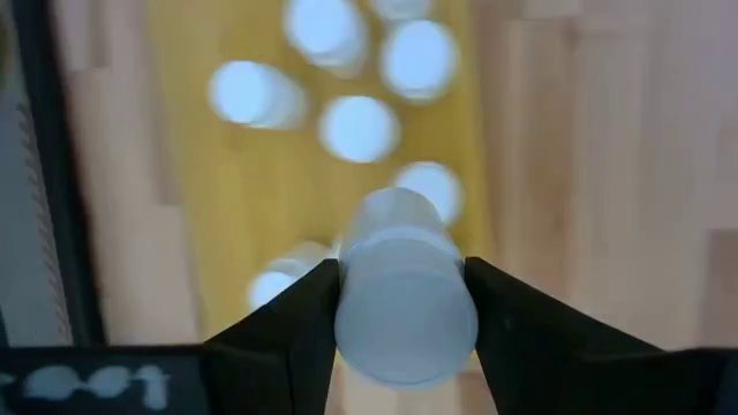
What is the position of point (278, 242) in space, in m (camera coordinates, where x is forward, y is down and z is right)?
(0.304, 0.025, -0.076)

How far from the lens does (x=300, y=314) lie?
0.234 feet

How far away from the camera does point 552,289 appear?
10.87 inches

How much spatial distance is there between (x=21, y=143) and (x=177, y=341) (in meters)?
0.22

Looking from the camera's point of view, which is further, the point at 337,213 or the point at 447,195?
the point at 337,213

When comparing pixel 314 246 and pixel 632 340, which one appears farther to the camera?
pixel 314 246

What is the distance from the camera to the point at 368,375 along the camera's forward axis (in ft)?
0.30

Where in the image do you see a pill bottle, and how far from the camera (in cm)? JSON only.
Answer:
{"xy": [403, 302], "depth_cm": 8.8}

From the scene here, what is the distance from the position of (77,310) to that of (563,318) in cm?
40.5

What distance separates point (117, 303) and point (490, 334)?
36.8cm

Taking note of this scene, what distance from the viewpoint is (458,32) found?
258 millimetres

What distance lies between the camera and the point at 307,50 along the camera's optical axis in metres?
0.21

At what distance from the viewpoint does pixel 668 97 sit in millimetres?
244

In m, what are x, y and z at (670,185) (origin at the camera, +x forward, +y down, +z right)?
(0.252, -0.018, 0.203)

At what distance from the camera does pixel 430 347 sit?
3.55 inches

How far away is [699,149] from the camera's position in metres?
0.24

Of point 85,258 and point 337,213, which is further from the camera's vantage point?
point 85,258

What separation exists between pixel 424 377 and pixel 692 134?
26.8 cm
